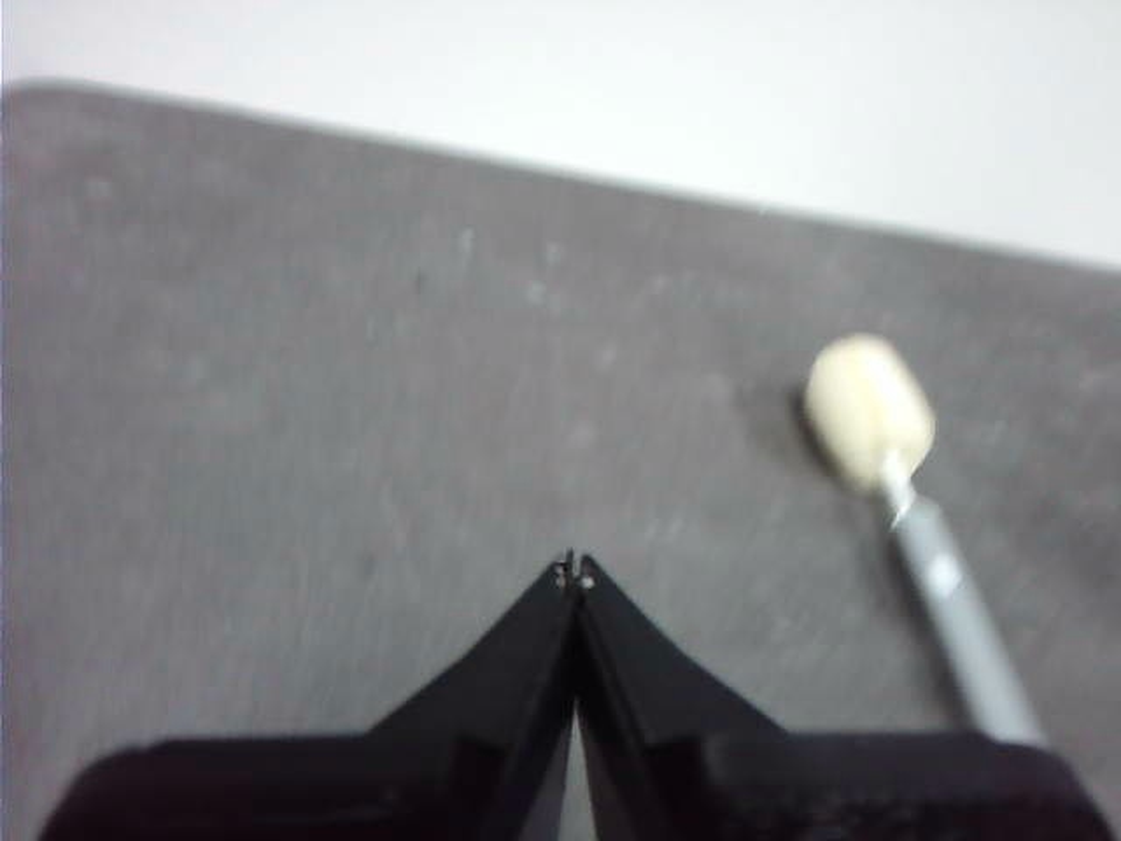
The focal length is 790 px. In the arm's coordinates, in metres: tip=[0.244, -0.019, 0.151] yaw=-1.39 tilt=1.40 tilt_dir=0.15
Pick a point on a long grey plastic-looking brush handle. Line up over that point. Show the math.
Long grey plastic-looking brush handle: at (994, 696)
Going straight down, the gripper lands: below the image
Offset right in the image ≈ 0.195 m
Offset up in the image ≈ 0.116 m
Image right, in the arm's axes = (cos(yaw), sin(yaw)) = (cos(-1.39), sin(-1.39)) = (0.180, -0.984)
Image up, in the arm's axes = (-sin(yaw), cos(yaw)) = (0.984, 0.180)
Move = offset right · image right + offset up · image up = 0.195 · (0.180, -0.984) + 0.116 · (0.984, 0.180) = (0.149, -0.171) m
Target = tip + move = (0.244, -0.019) + (0.149, -0.171) = (0.393, -0.190) m
Length of the move = √(0.149² + (-0.171)²) = 0.227 m
Lined up before moving (within 0.02 m)? 0.227 ≥ 0.02, so no
